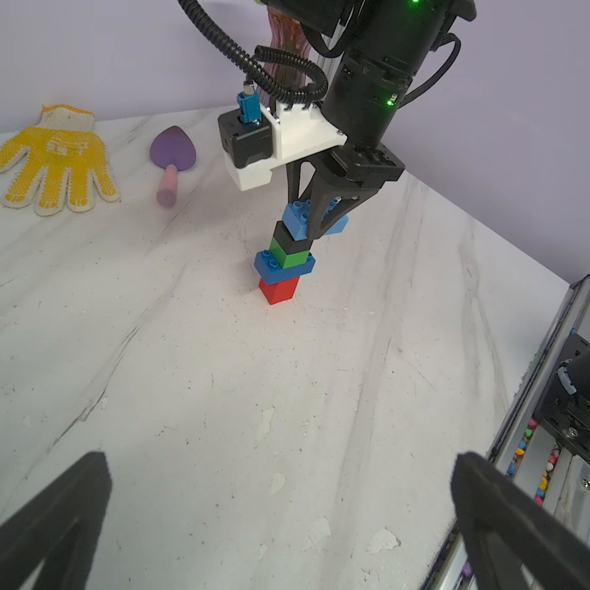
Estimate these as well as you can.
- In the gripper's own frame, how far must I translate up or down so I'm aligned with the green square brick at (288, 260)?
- down: 2.8 in
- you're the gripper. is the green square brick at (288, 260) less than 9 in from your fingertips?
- no
